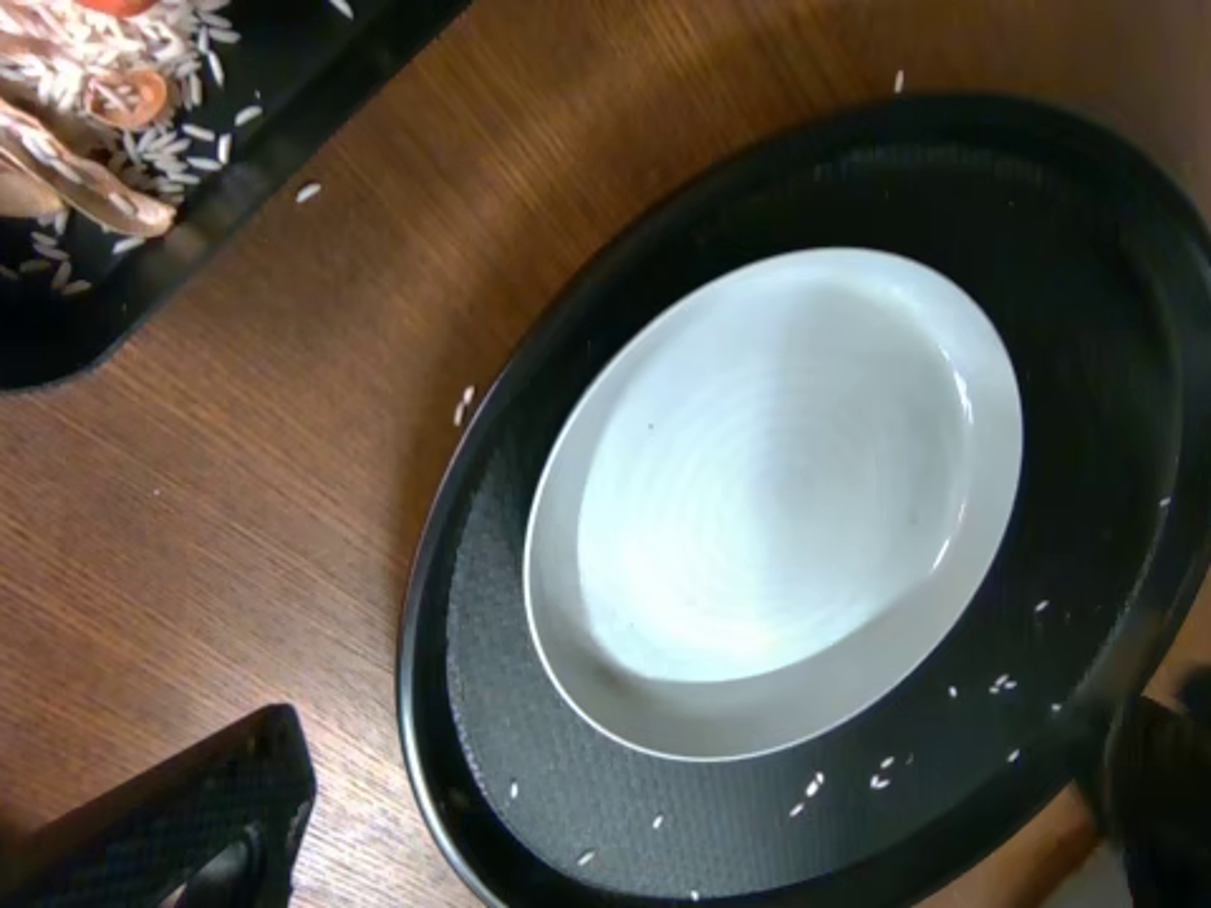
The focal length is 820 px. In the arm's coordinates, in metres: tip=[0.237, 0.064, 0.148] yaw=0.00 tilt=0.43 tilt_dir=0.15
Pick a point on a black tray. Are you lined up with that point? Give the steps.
Black tray: at (1, 336)
Spot straight below the gripper: (490, 392)
Offset right in the picture: about -0.099 m
Offset up in the picture: about 0.025 m
Picture right, in the arm's axes = (cos(yaw), sin(yaw)) = (cos(0.00), sin(0.00)) = (1.000, 0.000)
Picture up, in the arm's axes = (-sin(yaw), cos(yaw)) = (0.000, 1.000)
Move = offset right * picture right + offset up * picture up = -0.099 * (1.000, 0.000) + 0.025 * (0.000, 1.000) = (-0.099, 0.025) m
Target = tip + move = (0.237, 0.064) + (-0.099, 0.025) = (0.138, 0.089) m
Distance to move = sqrt((-0.099)^2 + 0.025^2) = 0.102 m
Lined up (within 0.02 m)? 0.102 >= 0.02, so no
